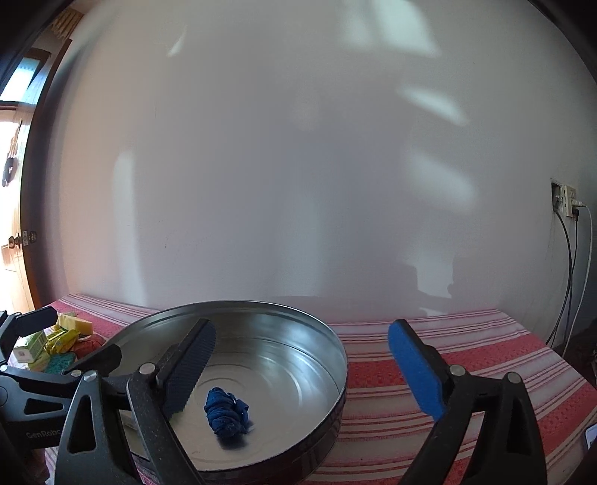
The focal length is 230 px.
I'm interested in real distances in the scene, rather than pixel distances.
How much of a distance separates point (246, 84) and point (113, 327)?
499mm

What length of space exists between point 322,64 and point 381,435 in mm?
494

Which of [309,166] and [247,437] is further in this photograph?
[309,166]

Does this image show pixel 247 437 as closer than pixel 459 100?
Yes

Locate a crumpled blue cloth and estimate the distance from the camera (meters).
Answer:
(227, 414), 0.148 meters

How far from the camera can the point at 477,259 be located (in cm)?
31.5

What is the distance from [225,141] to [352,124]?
204 millimetres

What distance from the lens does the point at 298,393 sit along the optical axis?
0.677ft

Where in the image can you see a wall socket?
(563,199)

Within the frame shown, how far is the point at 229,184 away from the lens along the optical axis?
347 mm

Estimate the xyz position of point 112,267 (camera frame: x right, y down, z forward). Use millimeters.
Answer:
(-443, 28, 422)

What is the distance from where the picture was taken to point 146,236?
39.0cm

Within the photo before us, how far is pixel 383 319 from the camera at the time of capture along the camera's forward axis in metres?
0.359

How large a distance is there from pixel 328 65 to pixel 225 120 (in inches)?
7.75

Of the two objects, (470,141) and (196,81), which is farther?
(196,81)

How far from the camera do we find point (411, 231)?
32.4 cm

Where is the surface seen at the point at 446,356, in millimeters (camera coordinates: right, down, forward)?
(201, 135, 240)

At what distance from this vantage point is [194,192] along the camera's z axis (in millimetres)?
358

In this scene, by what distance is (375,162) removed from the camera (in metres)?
0.310
